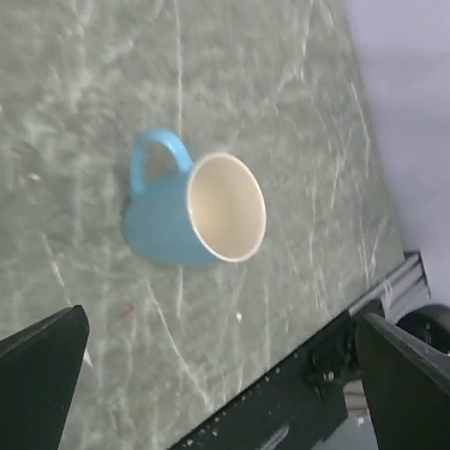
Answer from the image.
The arm's lateral step to align the jaws with the light blue mug is 1.4 cm to the left.
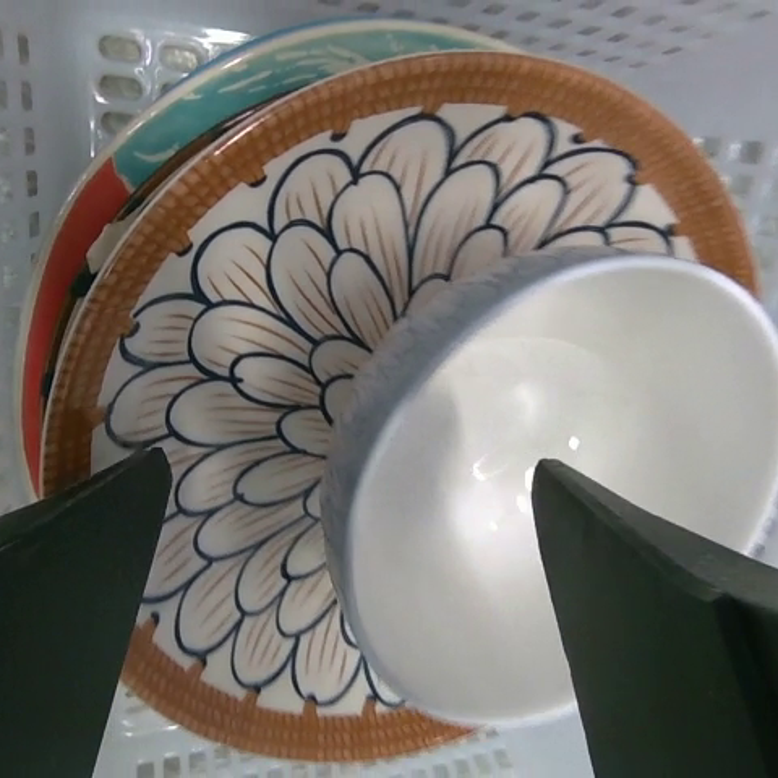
The arm's lateral step to align the jaws with the plate at (373, 187) is 0.5 cm to the right.
